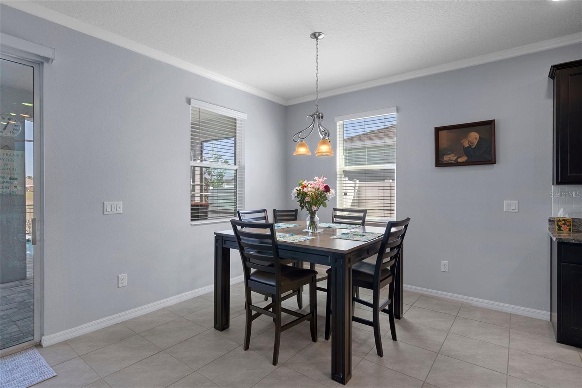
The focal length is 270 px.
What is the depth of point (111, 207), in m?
2.71
